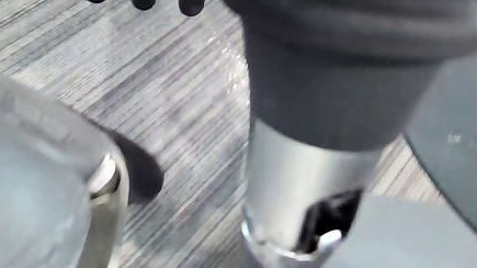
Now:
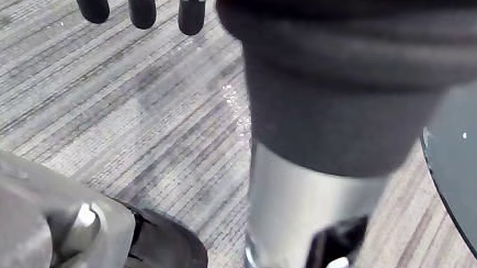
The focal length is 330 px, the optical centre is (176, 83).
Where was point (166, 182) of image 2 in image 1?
[135, 100]
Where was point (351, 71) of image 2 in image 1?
on the gripper
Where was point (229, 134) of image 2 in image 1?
[202, 57]
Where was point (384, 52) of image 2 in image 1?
on the gripper
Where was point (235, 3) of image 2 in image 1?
on the gripper
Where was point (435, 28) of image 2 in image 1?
on the gripper
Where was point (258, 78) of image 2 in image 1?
on the gripper
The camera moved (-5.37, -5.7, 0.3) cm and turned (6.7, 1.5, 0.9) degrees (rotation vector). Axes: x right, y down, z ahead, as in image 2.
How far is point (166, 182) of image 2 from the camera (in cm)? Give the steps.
In image 1: (135, 100)
Lens distortion: small
With the camera's turn undone = (135, 100) rotated by (-6.7, -1.5, -0.9) degrees = (126, 140)
Shift in y = 140 - 182 = -42 px
Pixels from centre = 140 - 83 = 57 px
Depth = (focal length * move down - pixels from centre * move ahead) / shift = (330 * (-5.7) - 57 * 0.3) / (-42) = (-1881 - 17.1) / (-42) = -1898.1 / (-42) = 45.2 cm
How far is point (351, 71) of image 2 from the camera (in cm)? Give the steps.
In image 1: it moves with the camera, so can't triangulate
Depth by eye ~ 5.2 cm
